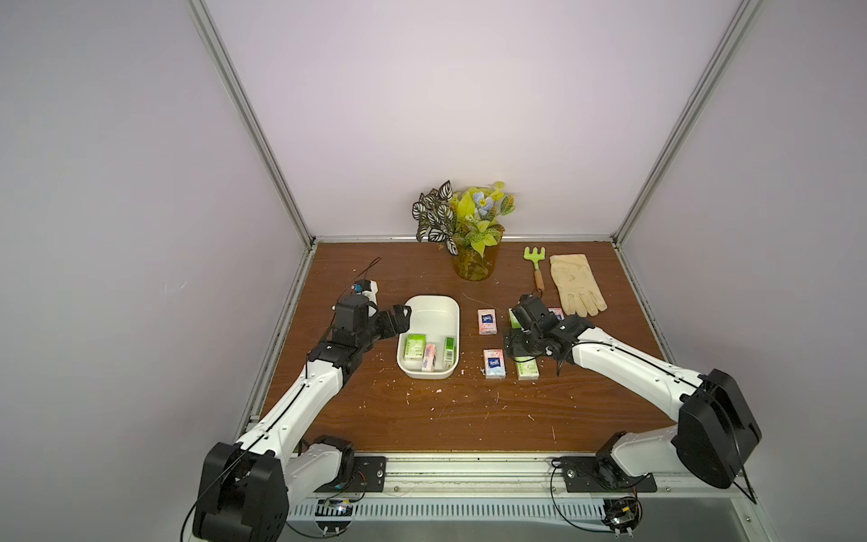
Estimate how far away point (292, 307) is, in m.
1.082
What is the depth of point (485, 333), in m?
0.968
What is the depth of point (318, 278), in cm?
114.4
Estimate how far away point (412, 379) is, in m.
0.889
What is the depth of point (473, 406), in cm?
84.9
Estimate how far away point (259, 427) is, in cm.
45.3
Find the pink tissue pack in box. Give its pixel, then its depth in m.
(495, 366), 0.891 m
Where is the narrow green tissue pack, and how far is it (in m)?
(449, 360), 0.870 m
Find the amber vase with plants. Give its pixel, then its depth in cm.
(468, 219), 98.2 cm
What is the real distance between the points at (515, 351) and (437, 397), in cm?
25.6
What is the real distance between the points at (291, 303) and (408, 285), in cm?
40.3
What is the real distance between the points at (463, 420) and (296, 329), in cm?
57.0
